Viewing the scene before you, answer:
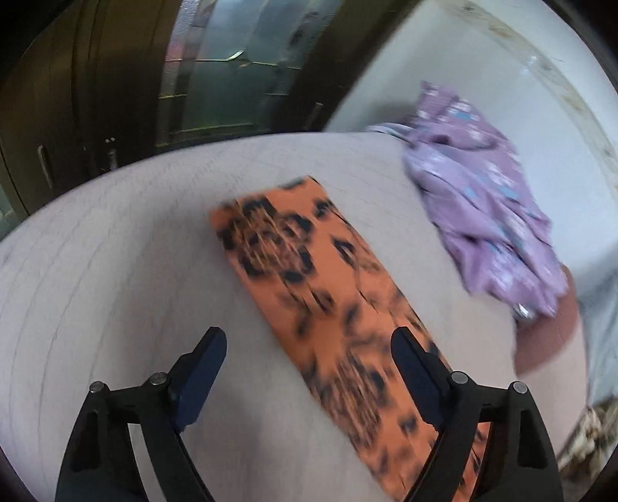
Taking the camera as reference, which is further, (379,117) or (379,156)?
(379,117)

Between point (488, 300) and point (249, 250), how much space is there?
40.9 cm

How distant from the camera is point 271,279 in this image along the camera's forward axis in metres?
0.172

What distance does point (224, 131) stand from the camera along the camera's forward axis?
0.590 meters

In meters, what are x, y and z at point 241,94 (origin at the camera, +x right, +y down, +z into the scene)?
(-0.177, -0.421, 0.517)

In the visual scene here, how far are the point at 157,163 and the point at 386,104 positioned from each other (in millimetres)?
729

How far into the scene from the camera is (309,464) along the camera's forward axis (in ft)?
0.396

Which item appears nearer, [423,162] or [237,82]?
[423,162]

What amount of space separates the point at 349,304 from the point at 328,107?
72.9 centimetres

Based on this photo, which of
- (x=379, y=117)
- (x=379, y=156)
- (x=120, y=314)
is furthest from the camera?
(x=379, y=117)

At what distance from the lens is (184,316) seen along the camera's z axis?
140mm

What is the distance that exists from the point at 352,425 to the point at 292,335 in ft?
0.280

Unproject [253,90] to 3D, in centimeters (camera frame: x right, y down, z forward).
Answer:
(-14.6, -43.5, 52.5)

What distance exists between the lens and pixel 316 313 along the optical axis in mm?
169

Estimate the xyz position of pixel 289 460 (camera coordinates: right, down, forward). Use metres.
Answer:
(-0.014, 0.145, 0.117)

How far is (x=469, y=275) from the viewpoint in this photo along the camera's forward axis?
0.292 meters

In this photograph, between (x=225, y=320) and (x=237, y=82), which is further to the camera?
(x=237, y=82)

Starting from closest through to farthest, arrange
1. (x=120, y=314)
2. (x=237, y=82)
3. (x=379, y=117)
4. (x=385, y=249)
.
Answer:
(x=120, y=314) < (x=385, y=249) < (x=237, y=82) < (x=379, y=117)

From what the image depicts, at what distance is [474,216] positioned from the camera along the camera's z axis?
28.7 cm

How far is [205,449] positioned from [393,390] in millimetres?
147

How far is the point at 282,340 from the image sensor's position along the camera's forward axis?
0.160m

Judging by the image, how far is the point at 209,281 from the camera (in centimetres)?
16.0

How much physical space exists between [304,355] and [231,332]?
54 millimetres
